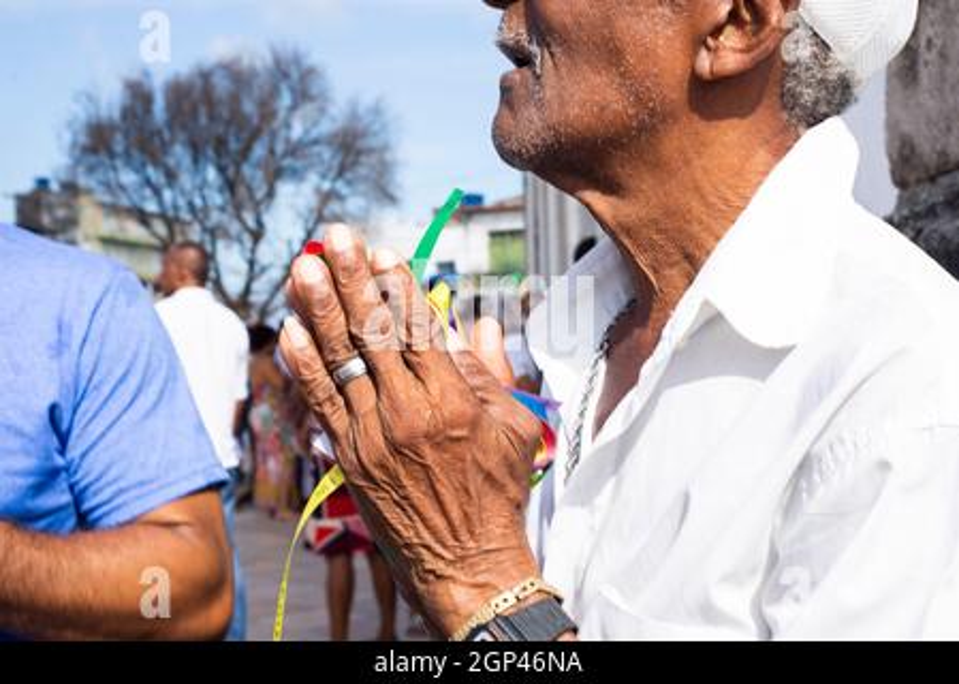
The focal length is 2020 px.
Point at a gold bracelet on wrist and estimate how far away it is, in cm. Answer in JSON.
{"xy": [505, 605], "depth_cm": 115.2}
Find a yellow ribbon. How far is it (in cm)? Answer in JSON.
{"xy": [302, 524], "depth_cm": 121.8}
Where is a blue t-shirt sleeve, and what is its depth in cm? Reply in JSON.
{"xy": [133, 415], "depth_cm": 152.3}
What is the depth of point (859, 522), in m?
1.059
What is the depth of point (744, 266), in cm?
118.5
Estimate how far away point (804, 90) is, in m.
1.270
